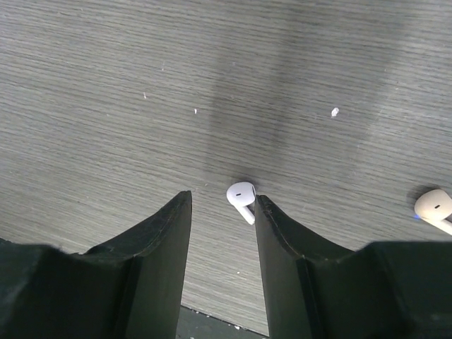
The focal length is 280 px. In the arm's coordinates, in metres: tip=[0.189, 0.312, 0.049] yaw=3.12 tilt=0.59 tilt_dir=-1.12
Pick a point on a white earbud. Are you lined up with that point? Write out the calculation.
White earbud: pixel (241, 194)
Where the gripper would land: (235, 182)
Gap right in the picture: about 0.004 m
Gap up in the picture: about -0.007 m
Picture right, in the arm's axes = (cos(yaw), sin(yaw)) = (cos(3.12), sin(3.12)) = (-1.000, 0.022)
Picture up, in the arm's axes = (-sin(yaw), cos(yaw)) = (-0.022, -1.000)
Move = gap right * picture right + gap up * picture up = 0.004 * (-1.000, 0.022) + (-0.007) * (-0.022, -1.000) = (-0.004, 0.007) m
Target = tip + move = (0.189, 0.312) + (-0.004, 0.007) = (0.185, 0.319) m
Length of the move = sqrt((-0.004)^2 + 0.007^2) = 0.008 m
Lined up (within 0.02 m)? 0.008 < 0.02, so yes
